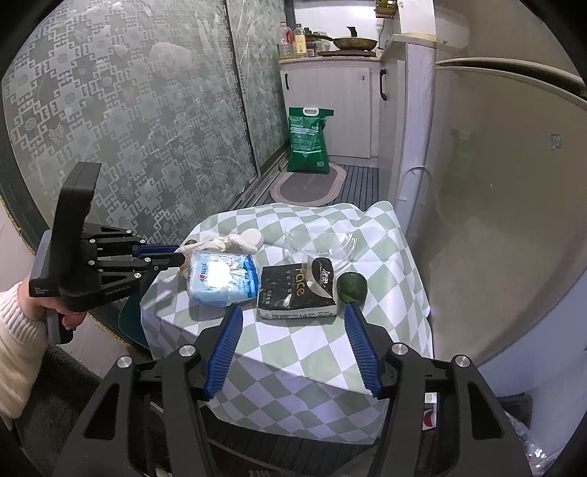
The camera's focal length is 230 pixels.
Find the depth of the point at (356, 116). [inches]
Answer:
Close to 44.7 in.
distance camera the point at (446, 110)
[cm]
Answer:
It's roughly 24.6 cm from the lens.
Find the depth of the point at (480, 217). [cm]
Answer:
Roughly 17.2 cm.
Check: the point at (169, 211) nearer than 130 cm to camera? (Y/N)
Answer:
Y
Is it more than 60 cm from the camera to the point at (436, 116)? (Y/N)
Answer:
N
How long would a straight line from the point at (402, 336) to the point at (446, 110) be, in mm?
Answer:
I'd say 339 mm.
